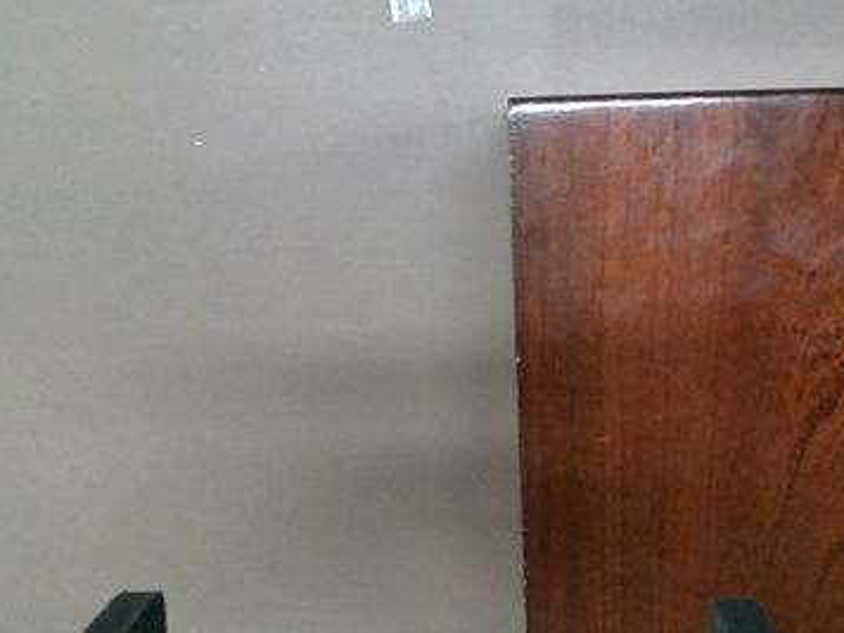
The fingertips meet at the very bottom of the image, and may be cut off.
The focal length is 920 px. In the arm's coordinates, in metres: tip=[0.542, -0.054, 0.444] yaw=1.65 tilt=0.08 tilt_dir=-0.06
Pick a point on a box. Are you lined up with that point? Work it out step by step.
Box: pixel (811, 430)
Spot straight below the gripper: (489, 254)
Gap right in the picture ~ 0.146 m
Gap up in the picture ~ -0.051 m
Picture right, in the arm's axes = (cos(yaw), sin(yaw)) = (cos(1.65), sin(1.65)) = (-0.079, 0.997)
Picture up, in the arm's axes = (-sin(yaw), cos(yaw)) = (-0.997, -0.079)
Move = gap right * picture right + gap up * picture up = 0.146 * (-0.079, 0.997) + (-0.051) * (-0.997, -0.079) = (0.039, 0.150) m
Goal = tip + move = (0.542, -0.054) + (0.039, 0.150) = (0.581, 0.096) m
Length of the move = sqrt(0.039**2 + 0.150**2) = 0.155 m
Lined up (within 0.02 m)? 0.155 >= 0.02, so no
